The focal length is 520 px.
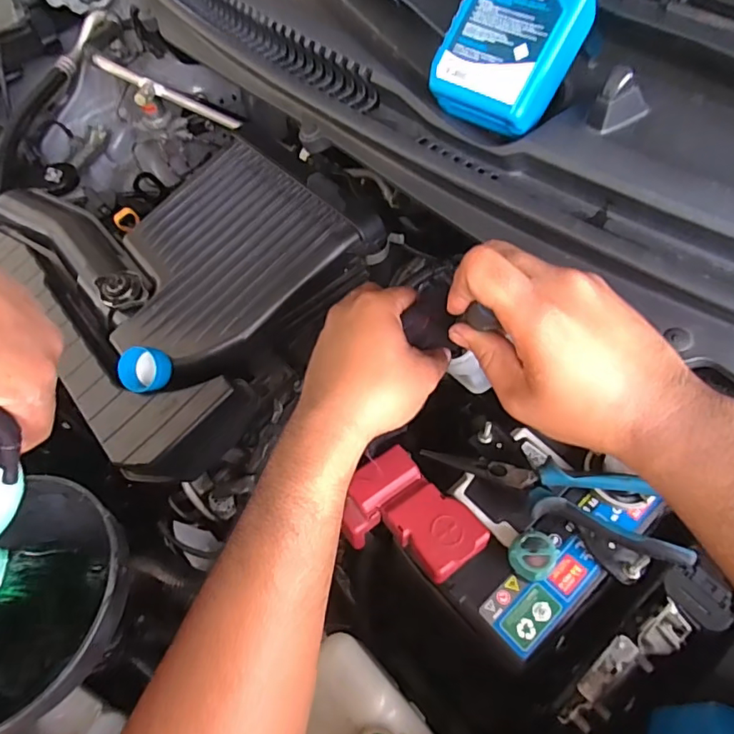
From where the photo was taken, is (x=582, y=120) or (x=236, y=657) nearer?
(x=236, y=657)

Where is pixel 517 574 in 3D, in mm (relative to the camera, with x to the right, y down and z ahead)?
(108, 148, 371)

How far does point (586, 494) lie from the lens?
403 millimetres

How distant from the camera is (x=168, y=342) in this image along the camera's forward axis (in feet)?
1.59

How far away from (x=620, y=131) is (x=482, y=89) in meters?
0.09

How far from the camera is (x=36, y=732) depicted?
365 mm

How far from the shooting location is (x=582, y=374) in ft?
0.79

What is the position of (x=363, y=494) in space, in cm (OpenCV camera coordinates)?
(-0.2, 9.3, 38.0)

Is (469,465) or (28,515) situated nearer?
(28,515)

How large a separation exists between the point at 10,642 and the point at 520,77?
46.8 cm

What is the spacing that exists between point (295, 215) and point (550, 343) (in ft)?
1.12

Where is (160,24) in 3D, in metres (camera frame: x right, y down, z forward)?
(-0.247, -0.409, 0.620)

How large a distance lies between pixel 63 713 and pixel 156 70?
3.053ft

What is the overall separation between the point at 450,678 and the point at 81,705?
31.8cm

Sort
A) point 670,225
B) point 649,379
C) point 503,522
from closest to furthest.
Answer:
point 649,379
point 670,225
point 503,522

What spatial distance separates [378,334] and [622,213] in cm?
17.4

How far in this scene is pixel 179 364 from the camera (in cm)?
48.3

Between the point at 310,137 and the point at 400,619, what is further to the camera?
the point at 400,619

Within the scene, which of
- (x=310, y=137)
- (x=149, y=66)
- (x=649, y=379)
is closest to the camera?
(x=649, y=379)

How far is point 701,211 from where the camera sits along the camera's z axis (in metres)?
0.29

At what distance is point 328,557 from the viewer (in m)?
0.29

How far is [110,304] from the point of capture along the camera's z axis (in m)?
0.52

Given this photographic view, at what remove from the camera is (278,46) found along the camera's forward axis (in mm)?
496
